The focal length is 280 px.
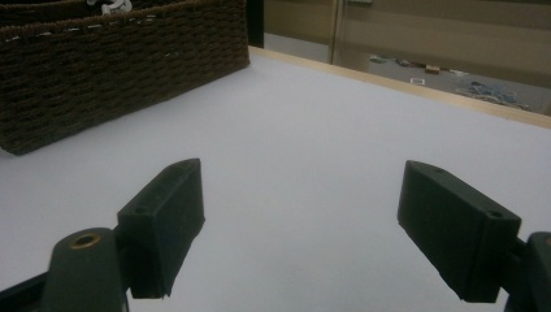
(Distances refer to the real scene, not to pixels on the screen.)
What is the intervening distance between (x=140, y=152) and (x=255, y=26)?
128.9cm

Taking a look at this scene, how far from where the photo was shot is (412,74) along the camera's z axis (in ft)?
7.093

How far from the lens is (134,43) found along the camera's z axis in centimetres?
35.8

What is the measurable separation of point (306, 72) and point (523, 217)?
0.365 m

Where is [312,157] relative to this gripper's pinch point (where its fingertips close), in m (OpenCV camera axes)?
(0.031, -0.007, 0.186)

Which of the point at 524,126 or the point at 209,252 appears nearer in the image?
the point at 209,252

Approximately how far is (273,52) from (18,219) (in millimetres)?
496

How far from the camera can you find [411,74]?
7.092 feet

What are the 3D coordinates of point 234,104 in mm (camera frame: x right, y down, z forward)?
(-57, -74, 400)

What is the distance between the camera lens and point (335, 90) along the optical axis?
43.4 cm

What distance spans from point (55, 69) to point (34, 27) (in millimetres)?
42

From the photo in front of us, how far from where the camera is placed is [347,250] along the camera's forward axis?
8.16 inches

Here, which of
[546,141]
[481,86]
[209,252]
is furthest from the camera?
[481,86]

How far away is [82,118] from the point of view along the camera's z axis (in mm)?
343

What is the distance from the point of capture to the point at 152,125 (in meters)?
0.360

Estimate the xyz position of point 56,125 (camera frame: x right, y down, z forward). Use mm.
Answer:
(-254, -37, 326)

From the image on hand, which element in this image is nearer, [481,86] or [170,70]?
[170,70]

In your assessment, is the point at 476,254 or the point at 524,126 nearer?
the point at 476,254

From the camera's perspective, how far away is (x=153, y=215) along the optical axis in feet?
0.216

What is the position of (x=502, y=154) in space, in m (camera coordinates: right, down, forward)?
(0.241, -0.003, 0.296)

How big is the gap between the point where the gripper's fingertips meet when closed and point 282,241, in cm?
11.8

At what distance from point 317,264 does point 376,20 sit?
163.6 cm

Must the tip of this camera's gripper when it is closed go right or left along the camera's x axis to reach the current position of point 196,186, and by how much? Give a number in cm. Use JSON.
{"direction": "left", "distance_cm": 3.4}

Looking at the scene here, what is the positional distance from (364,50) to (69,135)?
1625mm

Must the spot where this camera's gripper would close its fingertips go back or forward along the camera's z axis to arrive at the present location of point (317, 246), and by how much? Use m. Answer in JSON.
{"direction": "forward", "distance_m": 0.098}

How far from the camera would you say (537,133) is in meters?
0.326

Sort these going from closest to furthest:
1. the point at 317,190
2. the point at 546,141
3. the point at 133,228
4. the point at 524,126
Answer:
the point at 133,228 → the point at 317,190 → the point at 546,141 → the point at 524,126
